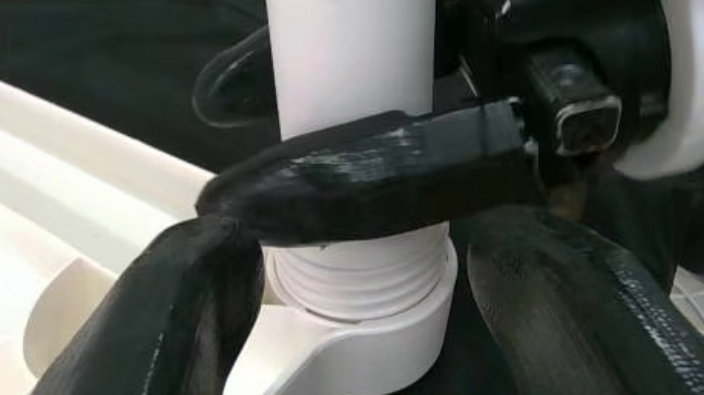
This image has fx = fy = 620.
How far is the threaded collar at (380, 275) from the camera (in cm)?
17.7
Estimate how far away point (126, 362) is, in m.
0.061
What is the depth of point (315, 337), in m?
0.173
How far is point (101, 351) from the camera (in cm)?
6.2
